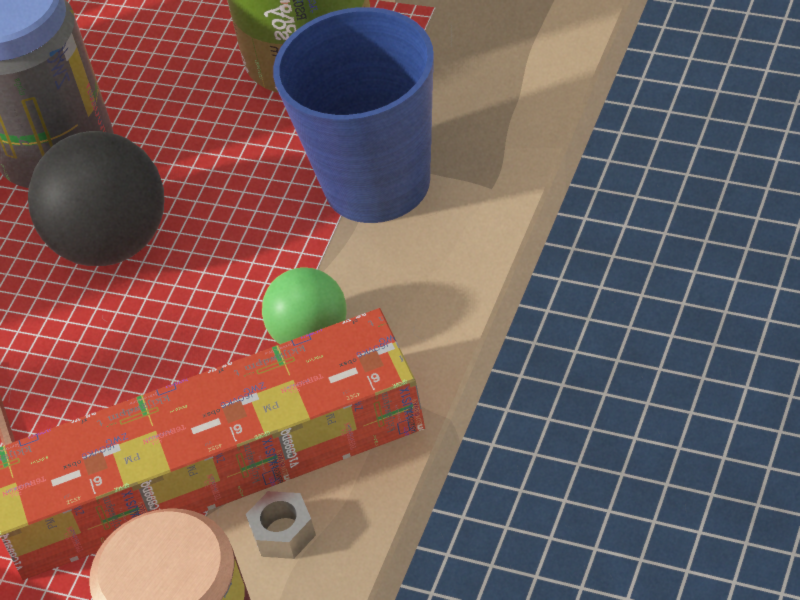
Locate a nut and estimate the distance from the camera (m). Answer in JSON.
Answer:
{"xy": [275, 511], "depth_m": 0.873}

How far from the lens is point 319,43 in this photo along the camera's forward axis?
3.176 ft

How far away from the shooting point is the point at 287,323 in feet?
2.990

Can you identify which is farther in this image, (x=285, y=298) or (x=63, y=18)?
(x=63, y=18)

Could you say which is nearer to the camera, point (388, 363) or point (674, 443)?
point (388, 363)

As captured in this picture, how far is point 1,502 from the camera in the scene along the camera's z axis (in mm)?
857

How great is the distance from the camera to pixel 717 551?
1703 millimetres

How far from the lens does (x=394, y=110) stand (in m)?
0.918

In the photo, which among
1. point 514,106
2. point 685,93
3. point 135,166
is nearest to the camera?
point 135,166

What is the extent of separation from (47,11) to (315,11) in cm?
13.6

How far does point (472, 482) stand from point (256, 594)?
937mm

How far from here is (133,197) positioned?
95.0cm

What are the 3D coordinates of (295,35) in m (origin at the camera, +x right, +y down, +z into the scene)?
(-0.051, -0.128, 0.957)

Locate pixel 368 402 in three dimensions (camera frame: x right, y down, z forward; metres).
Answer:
(-0.014, 0.045, 0.871)

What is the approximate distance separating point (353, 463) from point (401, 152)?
15.6 cm

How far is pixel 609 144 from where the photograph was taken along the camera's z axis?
6.666 ft

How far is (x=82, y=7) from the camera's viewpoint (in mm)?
1123

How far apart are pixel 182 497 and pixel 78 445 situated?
5.1 centimetres
